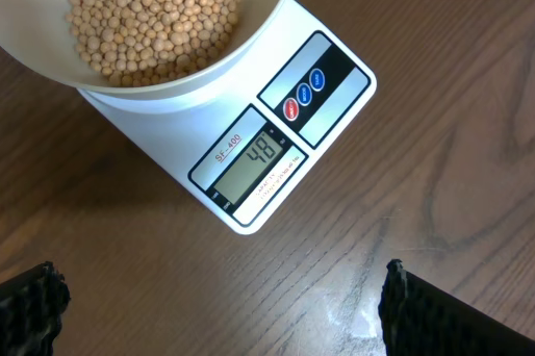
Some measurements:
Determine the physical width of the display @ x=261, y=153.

1.9 cm

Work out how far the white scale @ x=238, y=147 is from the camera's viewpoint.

23.7 cm

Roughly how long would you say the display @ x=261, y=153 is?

5.2 cm

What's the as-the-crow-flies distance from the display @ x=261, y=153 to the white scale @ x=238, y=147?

1.7 cm

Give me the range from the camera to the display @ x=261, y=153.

23.8 cm

